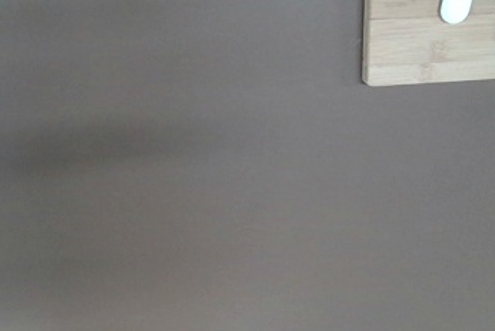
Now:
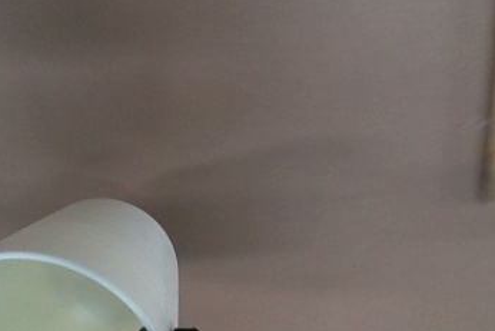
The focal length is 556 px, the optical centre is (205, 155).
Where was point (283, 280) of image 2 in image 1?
[258, 128]
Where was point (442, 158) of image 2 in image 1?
[337, 59]
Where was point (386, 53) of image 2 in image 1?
[307, 4]
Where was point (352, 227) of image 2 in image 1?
[293, 97]
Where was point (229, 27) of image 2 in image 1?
out of view
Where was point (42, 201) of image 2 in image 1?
[130, 85]
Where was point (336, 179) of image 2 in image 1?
[284, 71]
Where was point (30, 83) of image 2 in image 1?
[128, 21]
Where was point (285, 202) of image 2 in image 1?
[258, 84]
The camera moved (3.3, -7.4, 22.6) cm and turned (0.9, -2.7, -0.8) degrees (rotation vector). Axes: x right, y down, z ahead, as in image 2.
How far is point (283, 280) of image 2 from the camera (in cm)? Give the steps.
Match in image 1: (258, 128)
Lens distortion: small
Without the rotation = (258, 128) rotated by (-0.9, 2.7, 0.8) degrees = (285, 138)
Parallax in y = 138 − 280 = -142 px
Pixels from centre = 138 − 155 = -17 px
Depth = (focal length × move down − pixels from centre × move ahead) ÷ parallax = (556 × (-7.4) − (-17) × 22.6) ÷ (-142) = (-4114.4 − (-384.2)) ÷ (-142) = -3730.2 ÷ (-142) = 26.3 cm
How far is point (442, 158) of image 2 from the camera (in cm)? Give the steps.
Match in image 1: (337, 59)
Lens distortion: small
Without the rotation = (337, 59) rotated by (-0.9, 2.7, 0.8) degrees = (366, 69)
Parallax in y = 69 − 158 = -89 px
Pixels from centre = 69 − 155 = -86 px
Depth = (focal length × move down − pixels from centre × move ahead) ÷ parallax = (556 × (-7.4) − (-86) × 22.6) ÷ (-89) = (-4114.4 − (-1943.6)) ÷ (-89) = -2170.8 ÷ (-89) = 24.4 cm
